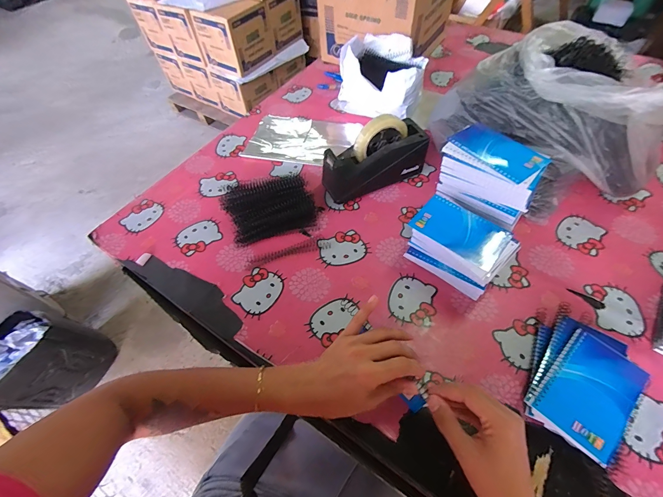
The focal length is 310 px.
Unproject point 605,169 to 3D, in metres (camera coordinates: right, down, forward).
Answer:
(0.482, -0.139, 0.548)

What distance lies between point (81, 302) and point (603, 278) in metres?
2.091

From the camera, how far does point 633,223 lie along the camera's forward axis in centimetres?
57.3

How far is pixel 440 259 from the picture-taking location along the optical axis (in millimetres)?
507

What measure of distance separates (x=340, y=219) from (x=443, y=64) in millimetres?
667

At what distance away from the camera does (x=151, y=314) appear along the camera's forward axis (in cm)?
151.6

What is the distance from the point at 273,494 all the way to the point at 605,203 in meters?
0.793

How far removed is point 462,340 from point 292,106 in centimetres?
73.4

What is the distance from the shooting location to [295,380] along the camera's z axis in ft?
1.167

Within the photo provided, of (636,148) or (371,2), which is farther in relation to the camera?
(371,2)

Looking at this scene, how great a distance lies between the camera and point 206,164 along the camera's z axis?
73.5 centimetres

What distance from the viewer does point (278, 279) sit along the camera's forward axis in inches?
21.33

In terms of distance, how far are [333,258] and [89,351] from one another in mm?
1221

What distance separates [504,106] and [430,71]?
0.474 m

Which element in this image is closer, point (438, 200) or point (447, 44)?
point (438, 200)

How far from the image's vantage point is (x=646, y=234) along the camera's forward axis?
1.828ft

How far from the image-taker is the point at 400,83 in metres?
0.704

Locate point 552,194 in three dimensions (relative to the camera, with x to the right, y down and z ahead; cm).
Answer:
(39.0, -9.6, 54.9)

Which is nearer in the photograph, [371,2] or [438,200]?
[438,200]

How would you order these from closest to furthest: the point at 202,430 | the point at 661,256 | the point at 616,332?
the point at 616,332, the point at 661,256, the point at 202,430

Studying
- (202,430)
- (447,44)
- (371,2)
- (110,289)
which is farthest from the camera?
(110,289)

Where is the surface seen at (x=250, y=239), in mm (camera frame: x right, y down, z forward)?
(-152, -17, 584)

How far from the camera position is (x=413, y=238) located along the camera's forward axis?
526 mm
